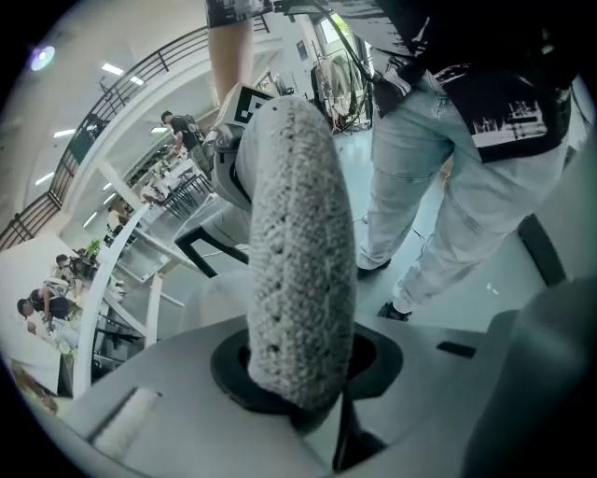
[request] Checking: how far is the spot at (391, 252) from my camera right now? Report lengths in centimeters. Number only.
[reply] 59.5
[request] Which one is closer to the lens, the spot at (378, 236) or the spot at (360, 266), in this image?
[reply] spot at (378, 236)
[request] Need the farther of the spot at (343, 127) and the spot at (372, 260) from the camera.
[reply] spot at (343, 127)
[request] Distance of the spot at (384, 255) from the lens? Report lengths in centimeters. Number only.
[reply] 60.2
[request] Can you measure the spot at (384, 255) to the spot at (372, 260)? Report lengths in centimeters. Number only.
[reply] 6.6
